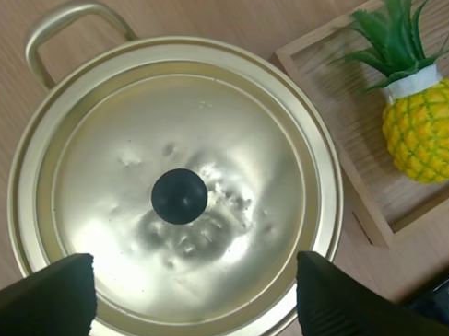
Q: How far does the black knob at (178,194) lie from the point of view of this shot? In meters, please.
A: 0.17
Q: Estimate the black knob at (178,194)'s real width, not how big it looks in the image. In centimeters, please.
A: 3
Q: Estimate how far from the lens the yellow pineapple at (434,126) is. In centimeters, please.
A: 22
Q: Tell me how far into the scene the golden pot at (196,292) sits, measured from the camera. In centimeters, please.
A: 19
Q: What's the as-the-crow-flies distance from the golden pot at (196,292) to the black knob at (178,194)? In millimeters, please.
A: 55
